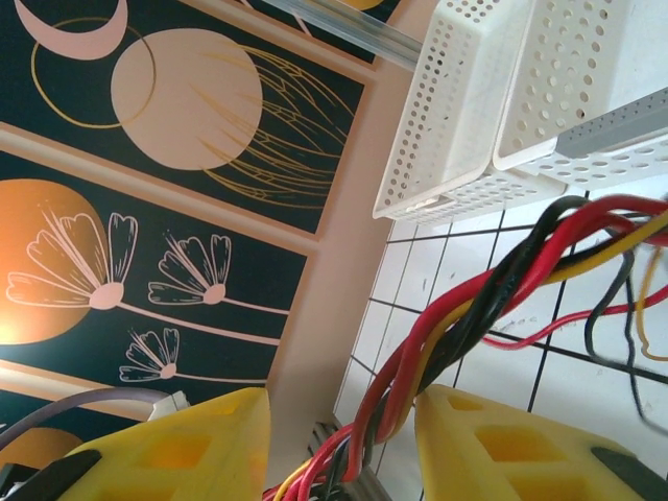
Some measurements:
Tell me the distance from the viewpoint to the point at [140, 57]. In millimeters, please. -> Approx. 697 mm
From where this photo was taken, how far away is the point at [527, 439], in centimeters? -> Approx. 7.0 cm
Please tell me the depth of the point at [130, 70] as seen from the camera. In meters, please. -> Approx. 0.693 m
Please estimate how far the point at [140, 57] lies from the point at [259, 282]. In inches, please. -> Approx. 17.1 in
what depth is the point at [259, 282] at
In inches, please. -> Approx. 28.9 in
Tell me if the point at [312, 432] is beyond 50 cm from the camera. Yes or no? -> Yes
